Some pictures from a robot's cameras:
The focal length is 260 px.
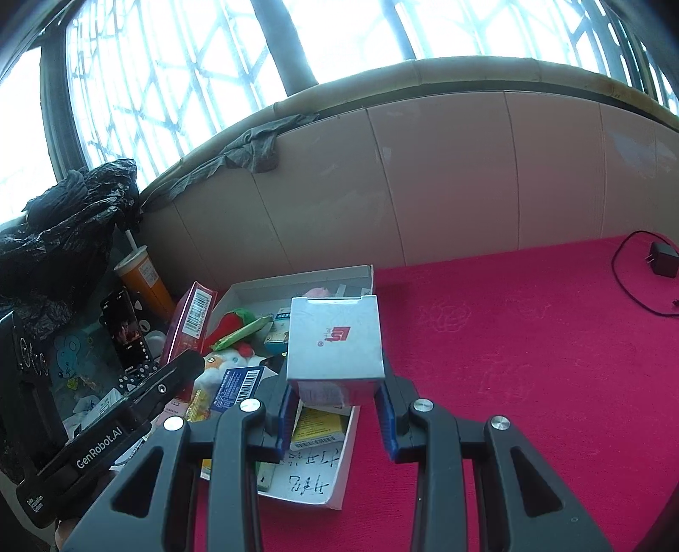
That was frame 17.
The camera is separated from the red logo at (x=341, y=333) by 8.9 centimeters.
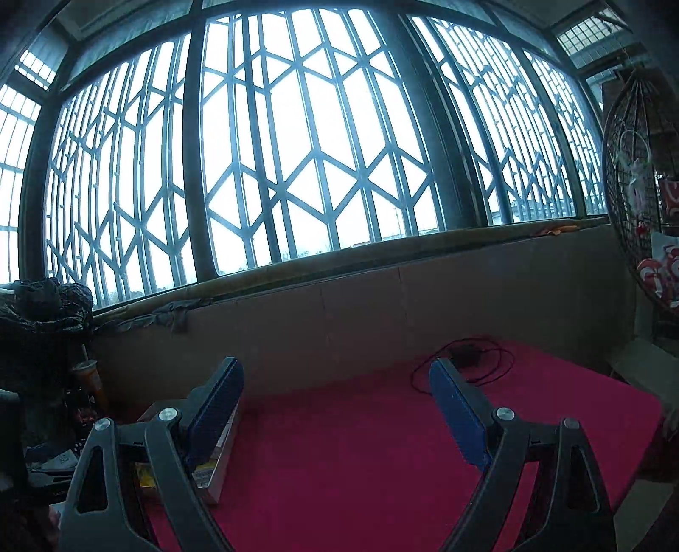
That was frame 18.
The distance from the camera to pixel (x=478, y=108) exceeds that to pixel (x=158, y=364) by 27.9 centimeters.
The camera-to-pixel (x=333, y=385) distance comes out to 61.4 centimeters.
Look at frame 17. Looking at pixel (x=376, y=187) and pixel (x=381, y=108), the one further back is pixel (x=376, y=187).
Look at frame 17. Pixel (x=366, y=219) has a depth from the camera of 38.4 centimeters.
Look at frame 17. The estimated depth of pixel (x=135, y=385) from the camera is 32.1 centimeters.
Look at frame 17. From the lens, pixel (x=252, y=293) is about 44.0 centimeters away.
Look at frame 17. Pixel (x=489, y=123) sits 25.6 centimeters from the camera.
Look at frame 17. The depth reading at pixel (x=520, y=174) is 28.3 centimeters.
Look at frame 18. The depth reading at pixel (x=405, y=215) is 87.0 centimeters.
